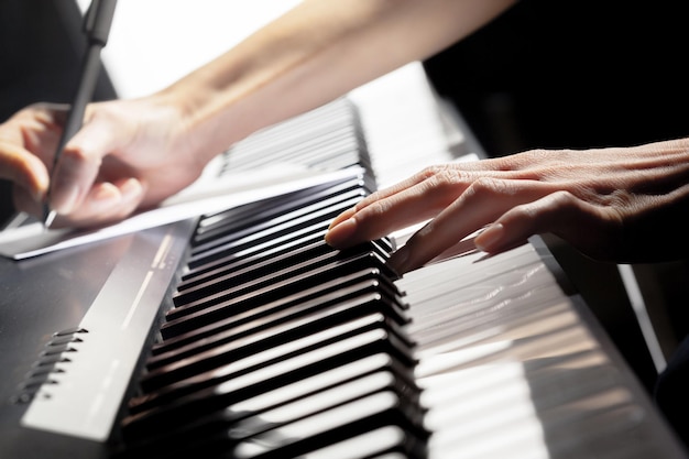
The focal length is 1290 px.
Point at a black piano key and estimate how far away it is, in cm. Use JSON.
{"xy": [288, 400], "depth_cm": 35.9}
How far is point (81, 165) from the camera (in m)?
0.52
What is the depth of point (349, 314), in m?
0.39
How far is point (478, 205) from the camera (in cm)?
40.6
